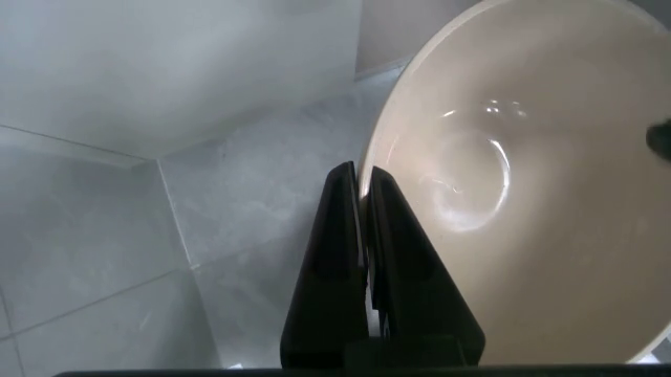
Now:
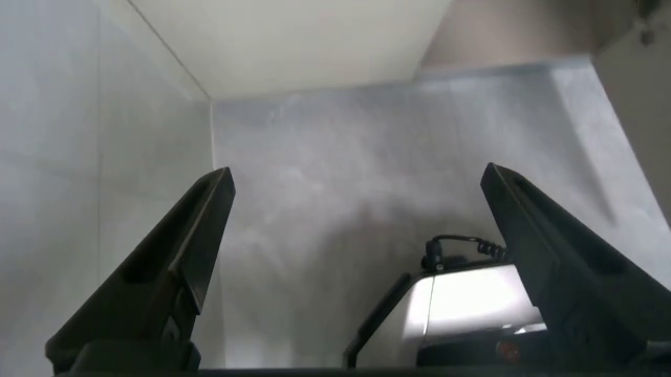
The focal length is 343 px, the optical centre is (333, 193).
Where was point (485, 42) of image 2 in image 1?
[424, 25]
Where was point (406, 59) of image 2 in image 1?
[336, 74]
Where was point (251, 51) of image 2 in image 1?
[160, 119]
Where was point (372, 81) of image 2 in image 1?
[310, 99]
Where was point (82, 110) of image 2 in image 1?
out of view
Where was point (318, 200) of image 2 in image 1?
[288, 228]
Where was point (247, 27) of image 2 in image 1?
[141, 105]
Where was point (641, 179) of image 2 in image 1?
hidden
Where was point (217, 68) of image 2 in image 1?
[134, 140]
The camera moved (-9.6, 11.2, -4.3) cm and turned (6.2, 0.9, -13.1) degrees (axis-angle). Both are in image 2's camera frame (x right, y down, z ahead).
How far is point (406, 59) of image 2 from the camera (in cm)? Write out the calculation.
Match in image 1: (336, 74)
Lens distortion: small
Corrected for the turn = (336, 74) rotated by (-6.2, -0.9, 13.1) degrees = (353, 117)
Shift in y = 117 − 59 = 58 px
Pixels from centre = 117 − 193 = -76 px
Depth = (focal length × move down − pixels from centre × move ahead) ÷ shift = (343 × 11.2 − (-76) × (-4.3)) ÷ 58 = (3841.6 − 326.8) ÷ 58 = 3514.8 ÷ 58 = 60.6 cm
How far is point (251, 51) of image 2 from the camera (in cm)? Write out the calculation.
Match in image 1: (160, 119)
Lens distortion: small
Corrected for the turn = (160, 119) rotated by (-6.2, -0.9, 13.1) degrees = (174, 119)
Shift in x = 174 − 251 = -77 px
Pixels from centre = 174 − 333 = -159 px
Depth = (focal length × move right − pixels from centre × move ahead) ÷ shift = (343 × (-9.6) − (-159) × (-4.3)) ÷ (-77) = (-3292.8 − 683.7) ÷ (-77) = -3976.5 ÷ (-77) = 51.6 cm
